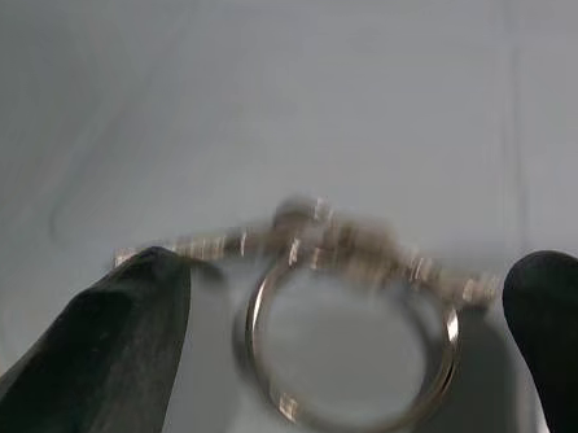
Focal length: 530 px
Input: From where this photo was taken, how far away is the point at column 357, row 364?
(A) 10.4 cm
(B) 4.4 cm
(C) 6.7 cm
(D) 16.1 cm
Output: A
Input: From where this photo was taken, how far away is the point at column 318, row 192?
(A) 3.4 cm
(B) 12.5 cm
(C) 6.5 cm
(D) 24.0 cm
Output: B
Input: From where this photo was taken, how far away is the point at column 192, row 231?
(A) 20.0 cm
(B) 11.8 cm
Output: B
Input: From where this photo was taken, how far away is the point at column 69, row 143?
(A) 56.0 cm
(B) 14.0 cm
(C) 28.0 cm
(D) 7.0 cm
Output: B
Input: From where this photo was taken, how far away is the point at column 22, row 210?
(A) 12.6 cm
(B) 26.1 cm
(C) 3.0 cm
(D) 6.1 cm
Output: A
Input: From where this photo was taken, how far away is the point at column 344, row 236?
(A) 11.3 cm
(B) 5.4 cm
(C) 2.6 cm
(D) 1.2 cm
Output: A
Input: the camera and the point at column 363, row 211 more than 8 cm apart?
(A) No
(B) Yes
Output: B
